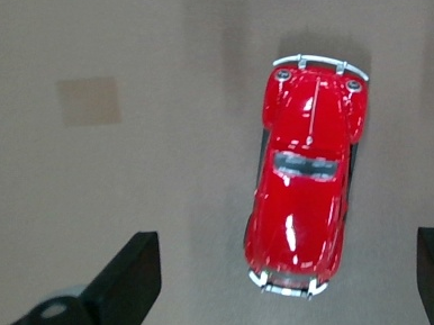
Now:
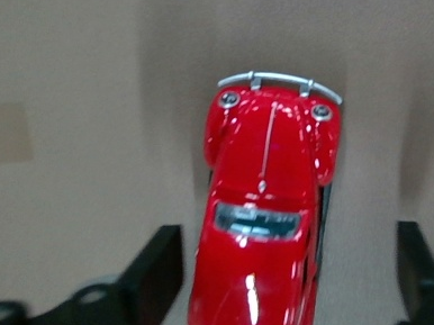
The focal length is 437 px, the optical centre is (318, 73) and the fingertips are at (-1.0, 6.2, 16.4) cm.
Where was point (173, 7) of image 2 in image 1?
[227, 2]
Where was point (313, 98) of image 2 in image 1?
[346, 75]
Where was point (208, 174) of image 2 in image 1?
[262, 132]
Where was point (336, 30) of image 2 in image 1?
[364, 23]
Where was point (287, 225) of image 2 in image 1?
[328, 170]
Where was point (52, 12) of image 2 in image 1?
[133, 6]
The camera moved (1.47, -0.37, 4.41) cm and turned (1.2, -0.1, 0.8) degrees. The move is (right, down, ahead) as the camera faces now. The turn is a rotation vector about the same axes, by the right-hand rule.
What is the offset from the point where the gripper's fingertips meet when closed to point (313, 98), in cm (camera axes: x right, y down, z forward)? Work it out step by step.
In image 1: (346, 75)
Lens distortion: small
Corrected for the turn = (346, 75) rotated by (-1.2, 0.1, -0.8) degrees = (347, 84)
Shift in x = 347 - 313 = 34 px
Pixels from centre = 347 - 318 = 29 px
Depth = (focal length * move right - pixels from centre * move ahead) / shift = (437 * 1.47 - 29 * 4.41) / 34 = (642.39 - 127.89) / 34 = 514.5 / 34 = 15.1 cm
Right of the camera = (x - centre x) * depth / focal length = (313 - 318) * 15.1 / 437 = -0.2 cm
Down from the camera = (y - centre y) * depth / focal length = (98 - 73) * 15.1 / 437 = 0.9 cm
Offset = (right, down, depth) - fingertips = (-0.2, 0.9, 15.1) - (-1.0, 6.2, 16.4) = (0.8, -5.3, -1.3) cm
Between the fingers? no
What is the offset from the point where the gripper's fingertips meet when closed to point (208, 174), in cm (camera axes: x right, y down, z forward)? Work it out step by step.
In image 1: (262, 132)
Lens distortion: small
Corrected for the turn = (262, 132) rotated by (-1.2, 0.1, -0.8) degrees = (263, 142)
Shift in x = 263 - 208 = 55 px
Pixels from centre = 263 - 318 = -55 px
Depth = (focal length * move right - pixels from centre * move ahead) / shift = (437 * 1.47 - (-55) * 4.41) / 55 = (642.39 - (-242.55)) / 55 = 884.94 / 55 = 16.1 cm
Right of the camera = (x - centre x) * depth / focal length = (208 - 318) * 16.1 / 437 = -4.1 cm
Down from the camera = (y - centre y) * depth / focal length = (174 - 73) * 16.1 / 437 = 3.7 cm
Offset = (right, down, depth) - fingertips = (-4.1, 3.7, 16.1) - (-1.0, 6.2, 16.4) = (-3.1, -2.5, -0.3) cm
Between the fingers? no
